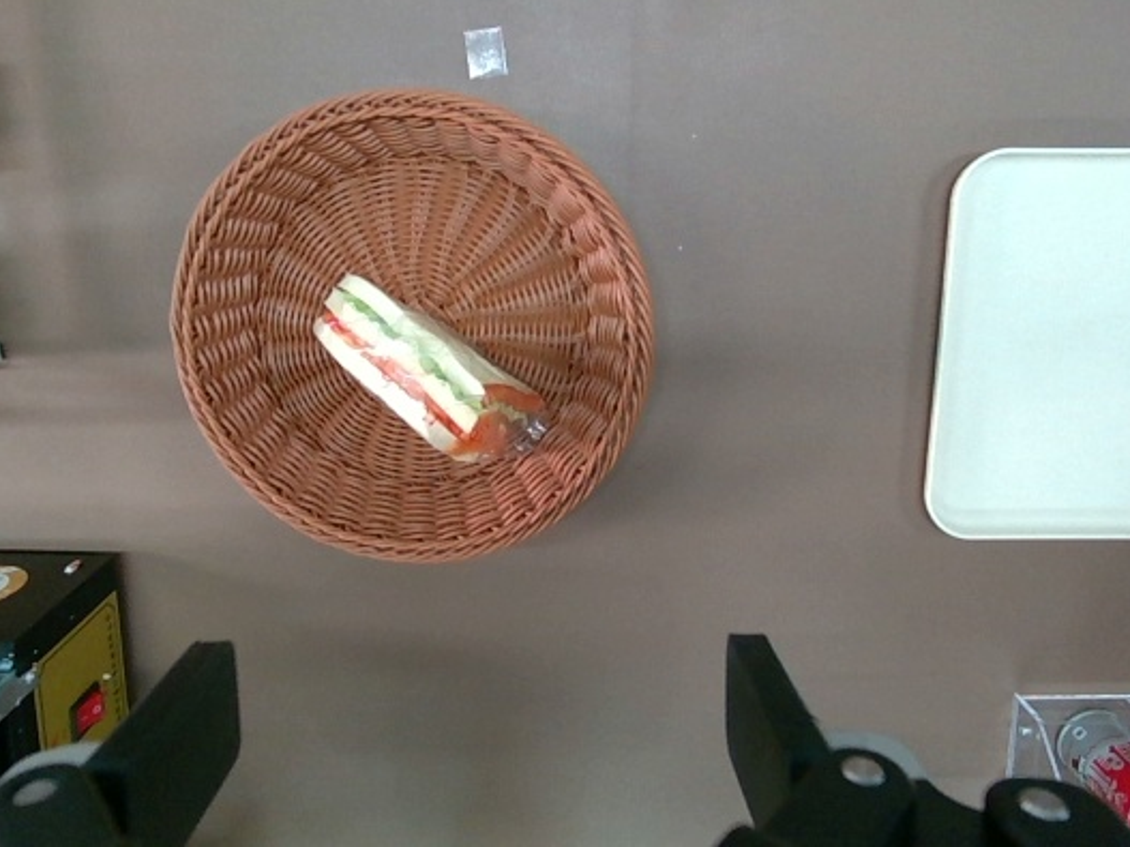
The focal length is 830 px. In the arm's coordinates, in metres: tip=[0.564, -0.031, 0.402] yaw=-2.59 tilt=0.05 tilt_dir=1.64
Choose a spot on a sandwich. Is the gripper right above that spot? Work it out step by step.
Sandwich: pixel (423, 369)
Where the gripper would land: (529, 302)
Error right in the image ~ -0.057 m
Error up in the image ~ -0.025 m
Image right, in the arm's axes = (cos(yaw), sin(yaw)) = (cos(-2.59), sin(-2.59)) = (-0.852, -0.524)
Image up, in the arm's axes = (-sin(yaw), cos(yaw)) = (0.524, -0.852)
Move = error right * image right + error up * image up = -0.057 * (-0.852, -0.524) + (-0.025) * (0.524, -0.852) = (0.035, 0.051) m
Target = tip + move = (0.564, -0.031) + (0.035, 0.051) = (0.599, 0.020) m
Length of the move = sqrt(0.035**2 + 0.051**2) = 0.062 m
Lined up (within 0.02 m)? 0.062 >= 0.02, so no
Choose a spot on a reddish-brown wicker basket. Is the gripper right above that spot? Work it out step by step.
Reddish-brown wicker basket: pixel (273, 245)
Where the gripper would land: (529, 302)
Error right in the image ~ -0.166 m
Error up in the image ~ 0.037 m
Image right, in the arm's axes = (cos(yaw), sin(yaw)) = (cos(-2.59), sin(-2.59)) = (-0.852, -0.524)
Image up, in the arm's axes = (-sin(yaw), cos(yaw)) = (0.524, -0.852)
Move = error right * image right + error up * image up = -0.166 * (-0.852, -0.524) + 0.037 * (0.524, -0.852) = (0.161, 0.055) m
Target = tip + move = (0.564, -0.031) + (0.161, 0.055) = (0.725, 0.024) m
Length of the move = sqrt(0.161**2 + 0.055**2) = 0.170 m
Lined up (within 0.02 m)? 0.170 >= 0.02, so no
